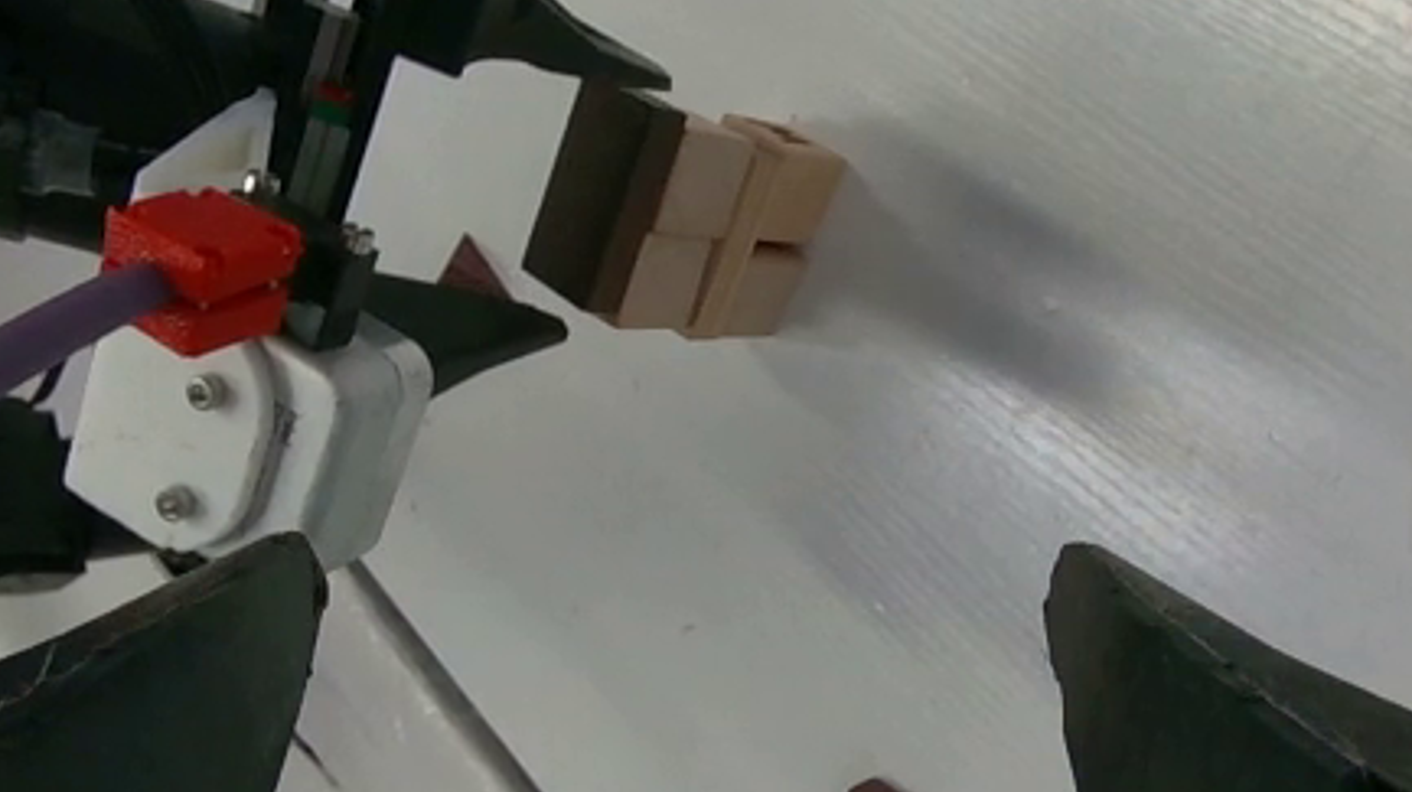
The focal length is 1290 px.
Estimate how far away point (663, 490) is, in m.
0.458
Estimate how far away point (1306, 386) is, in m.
0.315
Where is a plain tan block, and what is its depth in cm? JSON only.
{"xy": [666, 281], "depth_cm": 37.2}
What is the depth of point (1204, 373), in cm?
33.2
